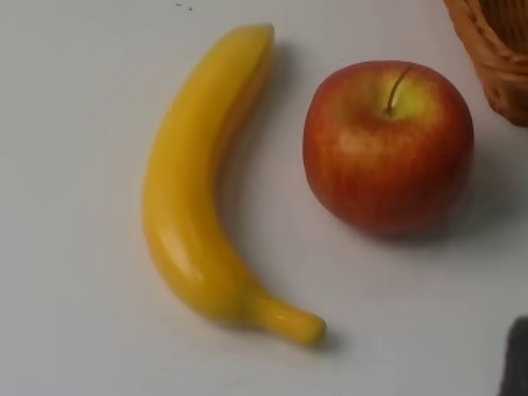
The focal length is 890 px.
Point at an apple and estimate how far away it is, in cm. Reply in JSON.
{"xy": [387, 145], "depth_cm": 39.0}
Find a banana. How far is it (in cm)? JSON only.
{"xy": [201, 195], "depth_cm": 42.4}
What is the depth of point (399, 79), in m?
0.407
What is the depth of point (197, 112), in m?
0.455
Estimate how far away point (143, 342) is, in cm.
40.9
